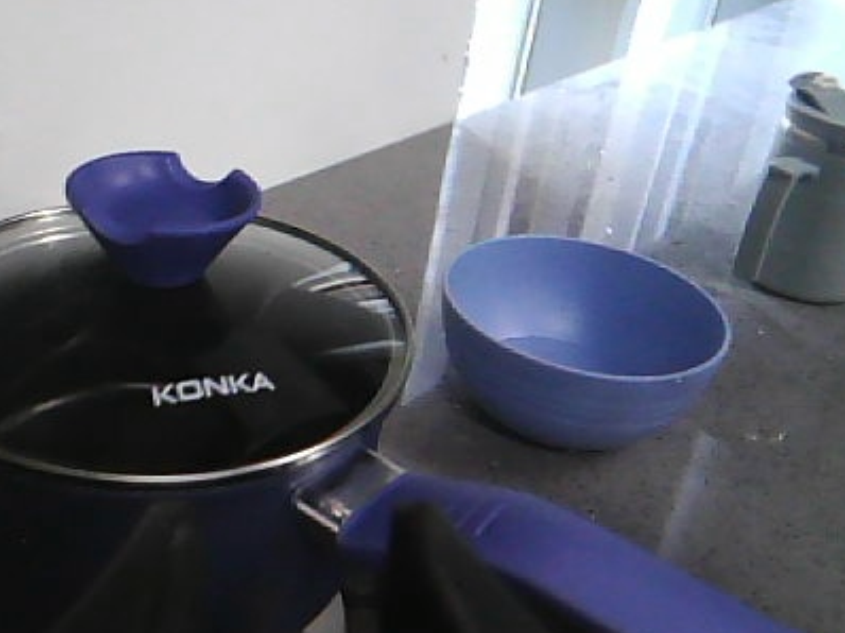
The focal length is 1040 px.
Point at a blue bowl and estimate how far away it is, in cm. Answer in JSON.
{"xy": [582, 343], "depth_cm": 60.9}
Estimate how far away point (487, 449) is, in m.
0.538
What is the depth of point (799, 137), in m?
0.681
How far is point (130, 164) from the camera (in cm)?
34.1
